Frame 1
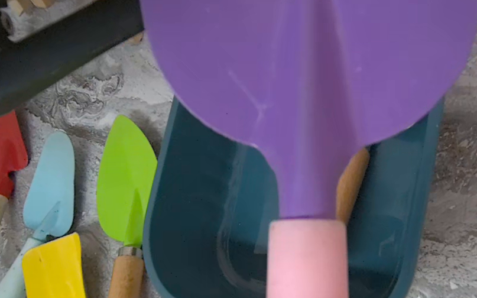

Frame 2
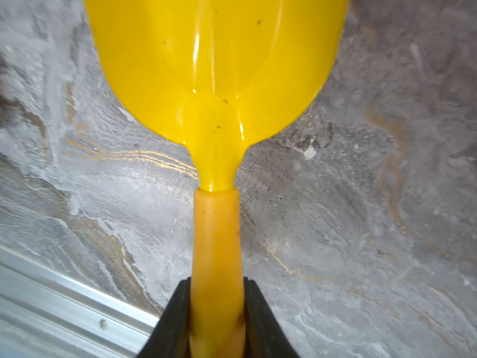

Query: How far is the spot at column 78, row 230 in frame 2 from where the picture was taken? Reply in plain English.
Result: I'd say 13.5 centimetres.
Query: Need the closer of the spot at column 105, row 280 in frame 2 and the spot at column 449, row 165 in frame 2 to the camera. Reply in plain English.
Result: The spot at column 449, row 165 in frame 2 is closer.
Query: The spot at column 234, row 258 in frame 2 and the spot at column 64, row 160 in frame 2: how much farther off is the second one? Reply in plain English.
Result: My estimate is 5.5 centimetres.
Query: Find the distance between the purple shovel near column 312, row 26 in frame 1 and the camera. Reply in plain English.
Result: I'd estimate 9.0 centimetres.
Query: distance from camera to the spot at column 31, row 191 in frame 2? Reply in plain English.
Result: Depth: 13.1 centimetres.
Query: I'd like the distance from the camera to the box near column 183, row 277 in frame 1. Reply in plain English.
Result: 25.0 centimetres.
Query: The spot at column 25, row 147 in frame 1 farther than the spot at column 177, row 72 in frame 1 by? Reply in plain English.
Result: About 36.7 centimetres.
